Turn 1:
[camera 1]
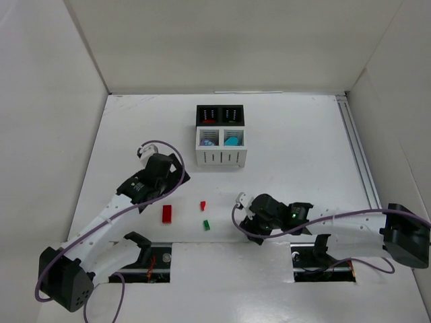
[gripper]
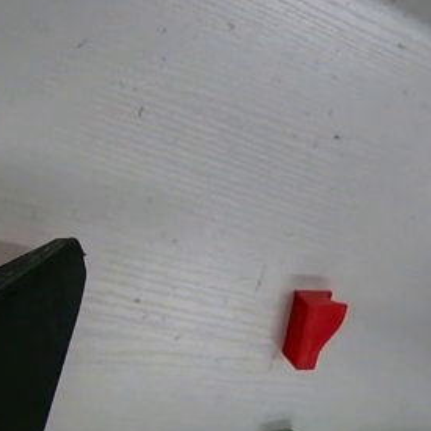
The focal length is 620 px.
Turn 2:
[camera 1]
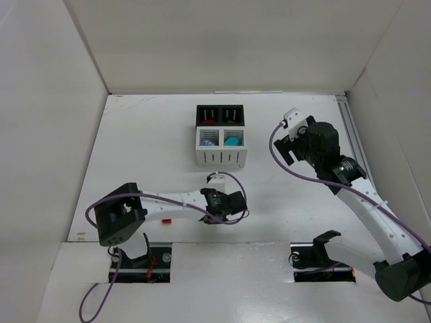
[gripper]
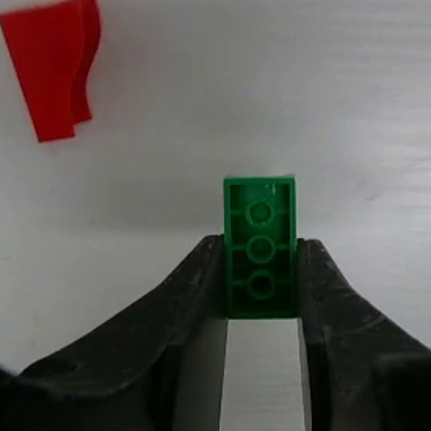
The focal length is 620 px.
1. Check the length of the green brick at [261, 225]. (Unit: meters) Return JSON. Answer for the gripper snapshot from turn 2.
{"answer_m": 0.031}
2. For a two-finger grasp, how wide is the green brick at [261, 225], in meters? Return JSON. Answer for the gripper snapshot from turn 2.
{"answer_m": 0.015}
